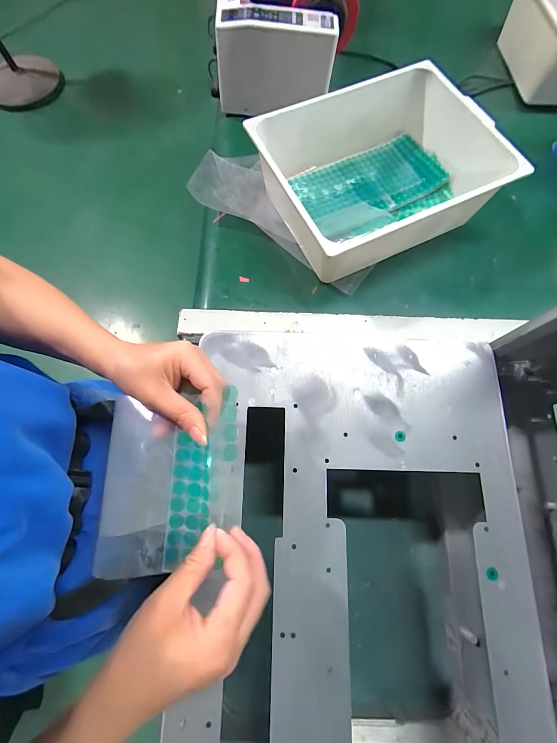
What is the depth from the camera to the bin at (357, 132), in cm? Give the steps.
Opposite edges: (274, 209), (494, 121)
True size parallel to the image plane ≈ 40.1 cm
Size in the image = √((494 - 274)² + (209 - 121)²) = 237 px
Focal length ≈ 310 px
Distance = focal length × true size / size in the image = 310 × 40.1 / 237 = 52.5 cm
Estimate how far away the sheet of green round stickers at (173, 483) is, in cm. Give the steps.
Opposite edges: (134, 399), (110, 580)
True size parallel to the image plane ≈ 14.4 cm
Size in the image = √((134 - 110)² + (580 - 399)²) = 183 px
Distance = focal length × true size / size in the image = 310 × 14.4 / 183 = 24.4 cm
